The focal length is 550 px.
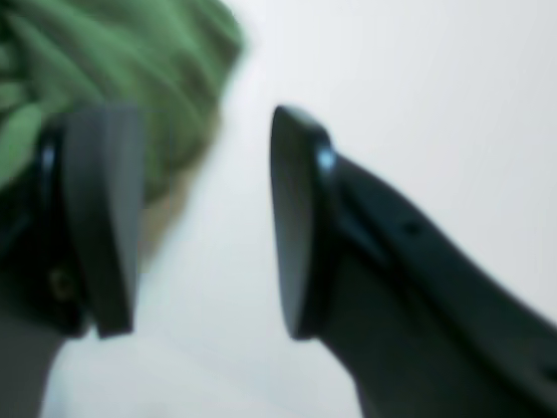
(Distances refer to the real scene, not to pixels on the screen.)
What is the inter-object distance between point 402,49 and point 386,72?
0.016 meters

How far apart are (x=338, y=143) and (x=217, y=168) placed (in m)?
0.057

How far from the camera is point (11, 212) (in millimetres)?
79

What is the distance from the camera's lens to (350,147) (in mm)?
252

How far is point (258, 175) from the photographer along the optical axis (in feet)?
0.774

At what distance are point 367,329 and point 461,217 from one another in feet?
0.640

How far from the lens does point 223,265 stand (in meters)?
0.226

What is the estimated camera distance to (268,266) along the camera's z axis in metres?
0.233

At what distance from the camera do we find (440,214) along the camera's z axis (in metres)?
0.262

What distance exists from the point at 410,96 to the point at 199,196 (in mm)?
113

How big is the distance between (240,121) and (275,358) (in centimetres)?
10.0

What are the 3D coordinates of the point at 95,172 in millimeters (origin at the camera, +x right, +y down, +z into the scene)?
(-29, -6, 83)

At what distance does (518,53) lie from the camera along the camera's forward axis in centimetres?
29.2

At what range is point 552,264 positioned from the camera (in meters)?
0.278

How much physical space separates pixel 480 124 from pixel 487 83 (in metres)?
0.022

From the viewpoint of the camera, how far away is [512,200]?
0.277 m

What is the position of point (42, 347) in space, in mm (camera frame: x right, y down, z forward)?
(-39, 23, 87)

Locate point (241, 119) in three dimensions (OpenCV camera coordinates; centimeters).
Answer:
(-1.7, -3.9, 23.7)
